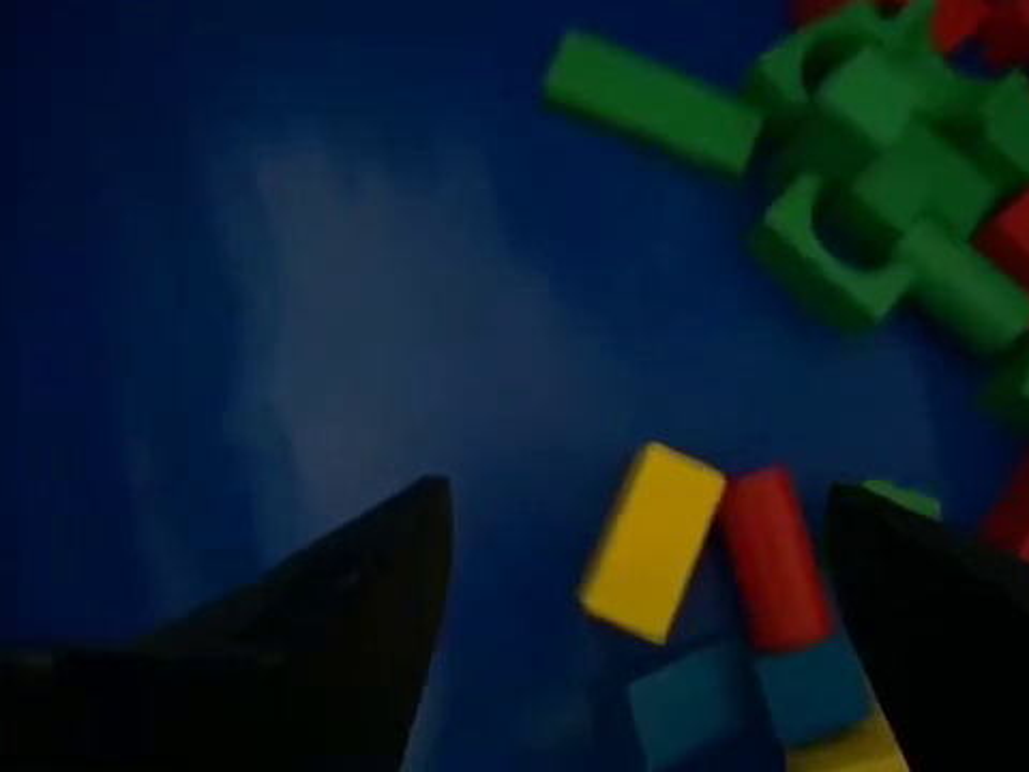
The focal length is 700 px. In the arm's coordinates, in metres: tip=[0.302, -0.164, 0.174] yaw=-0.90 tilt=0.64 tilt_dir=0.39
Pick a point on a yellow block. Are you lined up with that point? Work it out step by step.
Yellow block: pixel (654, 543)
Going straight down, the gripper lands at: (518, 539)
Offset right in the picture: about 0.042 m
Offset up in the picture: about -0.002 m
Picture right, in the arm's axes = (cos(yaw), sin(yaw)) = (cos(-0.90), sin(-0.90)) = (0.622, -0.783)
Picture up, in the arm's axes = (-sin(yaw), cos(yaw)) = (0.783, 0.622)
Move = offset right * picture right + offset up * picture up = 0.042 * (0.622, -0.783) + (-0.002) * (0.783, 0.622) = (0.025, -0.034) m
Target = tip + move = (0.302, -0.164) + (0.025, -0.034) = (0.327, -0.198) m
Distance to move = sqrt(0.025^2 + (-0.034)^2) = 0.042 m
Lined up (within 0.02 m)? 0.042 >= 0.02, so no
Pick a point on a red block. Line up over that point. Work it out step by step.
Red block: pixel (774, 562)
Going straight down, the gripper lands at: (518, 539)
Offset right in the picture: about 0.083 m
Offset up in the picture: about -0.008 m
Picture right, in the arm's axes = (cos(yaw), sin(yaw)) = (cos(-0.90), sin(-0.90)) = (0.622, -0.783)
Picture up, in the arm's axes = (-sin(yaw), cos(yaw)) = (0.783, 0.622)
Move = offset right * picture right + offset up * picture up = 0.083 * (0.622, -0.783) + (-0.008) * (0.783, 0.622) = (0.045, -0.070) m
Target = tip + move = (0.302, -0.164) + (0.045, -0.070) = (0.347, -0.234) m
Distance to move = sqrt(0.045^2 + (-0.070)^2) = 0.083 m
Lined up already (within 0.02 m)? 0.083 >= 0.02, so no
